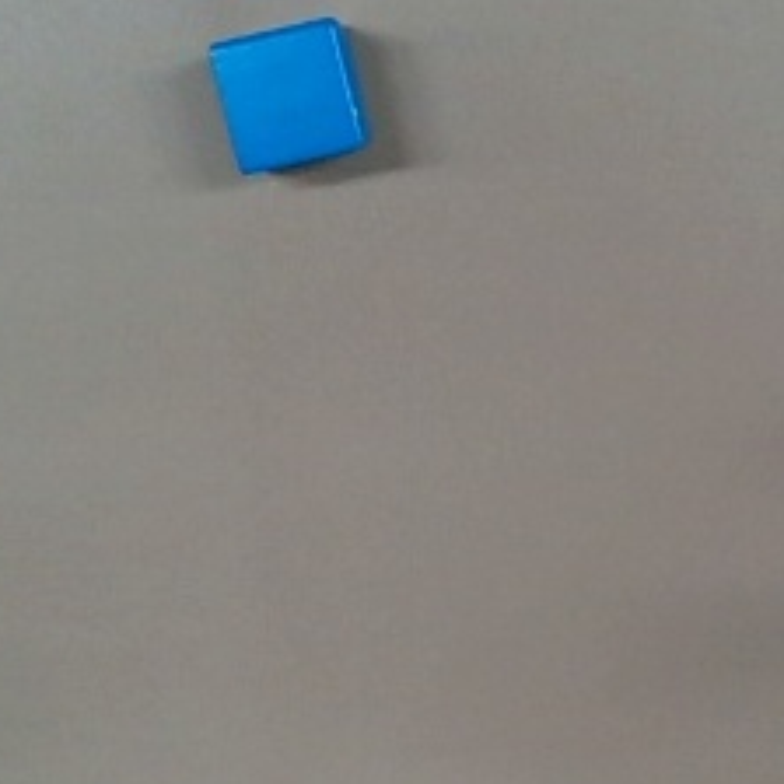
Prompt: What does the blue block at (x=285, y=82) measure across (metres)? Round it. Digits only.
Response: 0.05

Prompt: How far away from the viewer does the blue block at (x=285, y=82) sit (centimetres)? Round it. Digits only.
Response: 51

